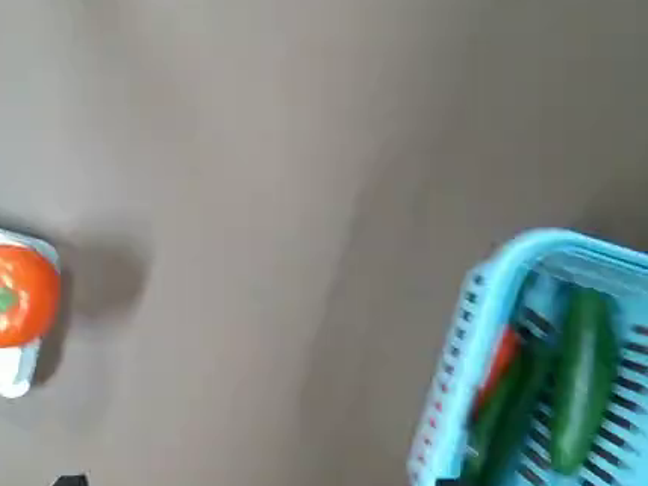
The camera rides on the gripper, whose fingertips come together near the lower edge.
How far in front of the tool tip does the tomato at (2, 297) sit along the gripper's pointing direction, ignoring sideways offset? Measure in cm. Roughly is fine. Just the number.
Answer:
30
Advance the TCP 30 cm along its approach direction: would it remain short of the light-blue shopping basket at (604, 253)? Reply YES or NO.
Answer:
NO
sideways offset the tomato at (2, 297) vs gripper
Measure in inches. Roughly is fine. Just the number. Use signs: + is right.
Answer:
-9
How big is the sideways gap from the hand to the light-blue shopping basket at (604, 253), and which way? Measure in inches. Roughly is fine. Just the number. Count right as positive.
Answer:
9
